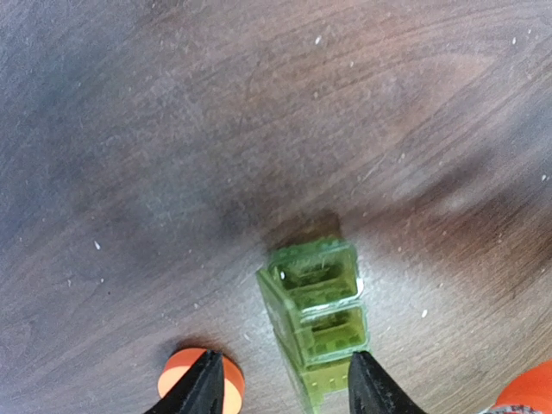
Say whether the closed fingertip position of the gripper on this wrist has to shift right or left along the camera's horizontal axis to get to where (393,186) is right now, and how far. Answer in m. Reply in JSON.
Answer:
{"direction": "right", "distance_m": 0.054}

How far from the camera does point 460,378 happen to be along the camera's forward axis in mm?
167

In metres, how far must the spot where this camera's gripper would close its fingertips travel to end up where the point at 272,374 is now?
0.081

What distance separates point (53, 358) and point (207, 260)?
0.556ft

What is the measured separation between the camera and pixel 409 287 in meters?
0.150

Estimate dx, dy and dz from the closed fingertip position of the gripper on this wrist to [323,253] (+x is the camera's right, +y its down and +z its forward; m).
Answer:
(0.018, -0.035, 0.045)

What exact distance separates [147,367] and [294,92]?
18.7 centimetres

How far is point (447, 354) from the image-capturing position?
161 mm

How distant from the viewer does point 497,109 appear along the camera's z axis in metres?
0.130

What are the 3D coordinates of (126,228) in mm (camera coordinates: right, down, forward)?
(-84, 7, 141)

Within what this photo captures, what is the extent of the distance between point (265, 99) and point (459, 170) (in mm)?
108

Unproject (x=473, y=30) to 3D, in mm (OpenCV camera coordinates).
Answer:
(110, -107, 120)

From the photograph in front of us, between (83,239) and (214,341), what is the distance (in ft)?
0.320

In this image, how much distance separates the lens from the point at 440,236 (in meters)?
0.144

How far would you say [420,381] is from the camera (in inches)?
6.52

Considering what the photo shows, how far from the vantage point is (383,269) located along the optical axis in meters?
0.147

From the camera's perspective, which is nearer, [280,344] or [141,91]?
[141,91]

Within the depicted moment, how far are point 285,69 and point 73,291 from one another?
0.593ft

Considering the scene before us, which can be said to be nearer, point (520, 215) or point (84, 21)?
point (84, 21)

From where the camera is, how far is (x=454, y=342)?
0.160 metres

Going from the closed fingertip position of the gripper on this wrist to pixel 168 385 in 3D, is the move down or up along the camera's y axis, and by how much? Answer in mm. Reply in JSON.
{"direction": "down", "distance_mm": 46}

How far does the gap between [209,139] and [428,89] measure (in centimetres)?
11.4

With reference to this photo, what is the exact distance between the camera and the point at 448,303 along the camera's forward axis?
0.153m

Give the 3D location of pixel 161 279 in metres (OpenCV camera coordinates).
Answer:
(-0.066, 0.035, 0.147)
